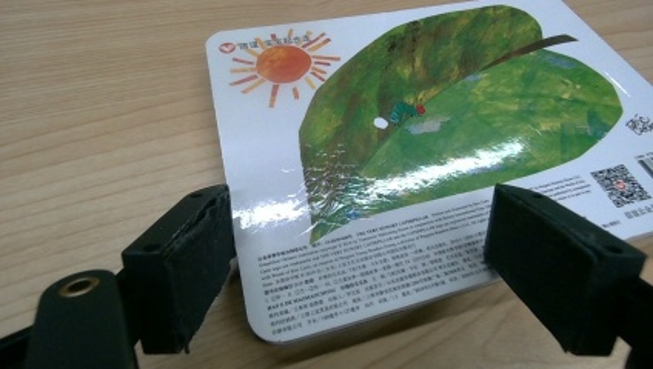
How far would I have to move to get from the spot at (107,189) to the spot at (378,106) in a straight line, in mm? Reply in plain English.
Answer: Best guess: 101 mm.
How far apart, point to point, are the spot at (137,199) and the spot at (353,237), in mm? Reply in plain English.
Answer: Approximately 77 mm.
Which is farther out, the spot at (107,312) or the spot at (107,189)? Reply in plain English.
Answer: The spot at (107,189) is deeper.
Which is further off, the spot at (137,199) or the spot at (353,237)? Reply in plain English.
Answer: That's the spot at (137,199).
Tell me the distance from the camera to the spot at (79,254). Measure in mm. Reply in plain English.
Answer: Approximately 105 mm.
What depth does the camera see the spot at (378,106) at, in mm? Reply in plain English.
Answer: I'd say 123 mm.
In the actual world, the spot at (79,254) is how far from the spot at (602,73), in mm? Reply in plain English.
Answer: About 215 mm, straight-line.
